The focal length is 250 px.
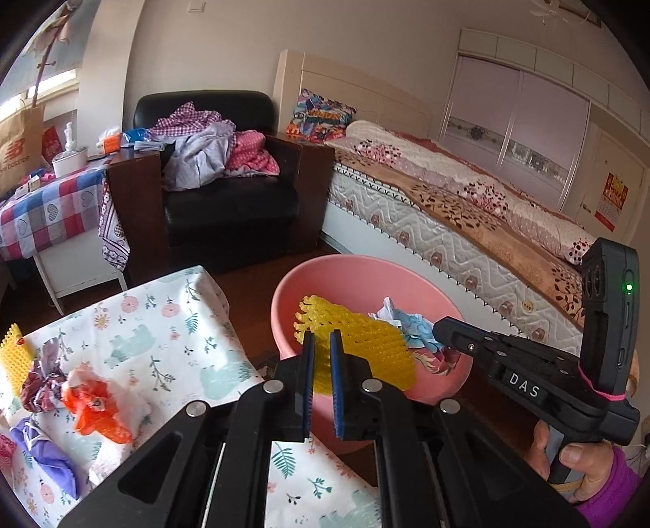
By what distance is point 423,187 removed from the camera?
2.956ft

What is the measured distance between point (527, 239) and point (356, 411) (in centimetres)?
103.3

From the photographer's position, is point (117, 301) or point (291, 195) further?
point (291, 195)

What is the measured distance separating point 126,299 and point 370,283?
32.8 centimetres

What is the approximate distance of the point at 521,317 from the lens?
614mm

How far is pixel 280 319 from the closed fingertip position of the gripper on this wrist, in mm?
104

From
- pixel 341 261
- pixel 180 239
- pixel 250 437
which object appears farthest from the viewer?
pixel 180 239

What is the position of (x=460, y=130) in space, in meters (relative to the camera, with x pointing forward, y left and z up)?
(2.343, -1.685, 1.775)

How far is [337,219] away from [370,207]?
214 millimetres

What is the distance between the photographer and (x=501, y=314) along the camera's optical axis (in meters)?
0.67

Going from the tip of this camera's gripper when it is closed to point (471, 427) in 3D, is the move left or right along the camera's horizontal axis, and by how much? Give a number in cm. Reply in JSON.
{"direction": "right", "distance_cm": 4.4}

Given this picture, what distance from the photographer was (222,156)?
2.840ft

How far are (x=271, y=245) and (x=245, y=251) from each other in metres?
0.13

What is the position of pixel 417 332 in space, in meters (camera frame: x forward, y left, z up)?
(0.195, -0.079, -0.047)

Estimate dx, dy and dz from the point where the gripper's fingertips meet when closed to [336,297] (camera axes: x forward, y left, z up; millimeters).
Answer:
(227, -19, 3)

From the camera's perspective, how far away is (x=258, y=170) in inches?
40.76

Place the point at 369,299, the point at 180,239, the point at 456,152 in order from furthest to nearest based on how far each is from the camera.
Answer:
the point at 456,152 > the point at 180,239 > the point at 369,299

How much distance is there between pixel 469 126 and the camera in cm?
222.3

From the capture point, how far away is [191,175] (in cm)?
77.8

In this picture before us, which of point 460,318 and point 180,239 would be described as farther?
point 180,239

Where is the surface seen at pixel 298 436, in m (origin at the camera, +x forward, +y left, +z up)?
(0.065, 0.008, -0.049)

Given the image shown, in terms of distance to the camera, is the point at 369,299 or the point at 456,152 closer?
the point at 369,299

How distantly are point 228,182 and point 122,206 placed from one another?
441 mm

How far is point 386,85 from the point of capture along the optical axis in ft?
5.31

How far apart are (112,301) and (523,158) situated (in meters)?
3.23

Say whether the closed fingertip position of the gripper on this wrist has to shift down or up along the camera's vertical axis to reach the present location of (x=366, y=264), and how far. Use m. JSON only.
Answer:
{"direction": "up", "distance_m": 0.051}

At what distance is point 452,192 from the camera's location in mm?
928
